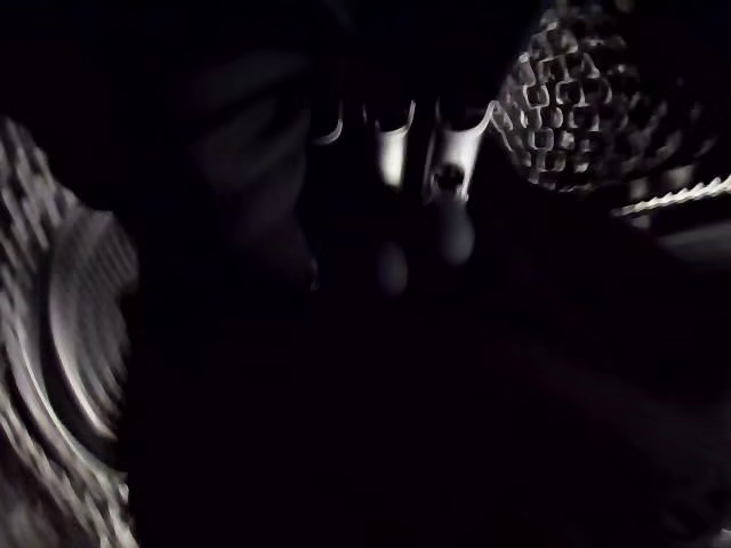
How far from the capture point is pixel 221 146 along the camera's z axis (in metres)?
0.055

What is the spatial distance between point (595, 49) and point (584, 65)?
1.4cm

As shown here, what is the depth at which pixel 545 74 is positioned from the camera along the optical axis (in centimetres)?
33.5

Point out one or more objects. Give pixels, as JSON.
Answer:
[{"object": "perforated steel drum", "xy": [583, 104]}]

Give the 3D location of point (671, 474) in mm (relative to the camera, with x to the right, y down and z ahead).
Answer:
(45, 26, 50)

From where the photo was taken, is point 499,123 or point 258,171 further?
point 499,123

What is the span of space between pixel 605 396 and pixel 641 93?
370mm

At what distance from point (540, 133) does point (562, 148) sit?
27mm

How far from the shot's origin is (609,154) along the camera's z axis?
1.112ft

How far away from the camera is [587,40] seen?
0.307 meters

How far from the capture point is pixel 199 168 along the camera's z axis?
0.057m

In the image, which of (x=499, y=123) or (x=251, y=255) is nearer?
(x=251, y=255)

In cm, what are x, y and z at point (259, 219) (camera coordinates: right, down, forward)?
(-1.4, -1.2, 5.9)

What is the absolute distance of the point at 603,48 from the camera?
0.302 metres

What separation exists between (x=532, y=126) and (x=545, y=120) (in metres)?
0.012

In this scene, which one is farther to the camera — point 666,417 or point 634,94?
point 634,94

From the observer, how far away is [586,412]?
6.0 centimetres

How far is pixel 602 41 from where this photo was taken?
301 millimetres
